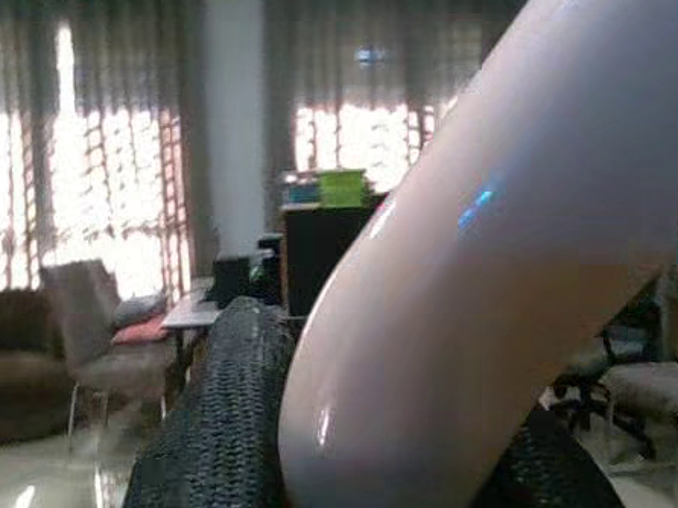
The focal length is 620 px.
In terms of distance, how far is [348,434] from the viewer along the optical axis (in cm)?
5.8

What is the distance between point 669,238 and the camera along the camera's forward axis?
7.3 centimetres

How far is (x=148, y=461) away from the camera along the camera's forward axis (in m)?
0.064

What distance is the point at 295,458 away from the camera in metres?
0.061

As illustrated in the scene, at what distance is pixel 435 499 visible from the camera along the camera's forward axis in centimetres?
5.9

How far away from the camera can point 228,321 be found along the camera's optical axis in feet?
0.292

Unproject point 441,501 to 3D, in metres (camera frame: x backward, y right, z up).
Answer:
(-0.059, 0.010, -0.024)

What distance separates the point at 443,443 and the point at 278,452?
17 mm

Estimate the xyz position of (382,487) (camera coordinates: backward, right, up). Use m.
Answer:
(-0.058, 0.004, -0.022)

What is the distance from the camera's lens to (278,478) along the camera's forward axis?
0.201 ft

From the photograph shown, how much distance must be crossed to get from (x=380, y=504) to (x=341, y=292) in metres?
0.021

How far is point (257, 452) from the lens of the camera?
0.063m

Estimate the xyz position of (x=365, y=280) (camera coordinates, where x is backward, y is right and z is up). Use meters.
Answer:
(-0.061, 0.003, -0.003)

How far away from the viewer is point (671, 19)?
69mm
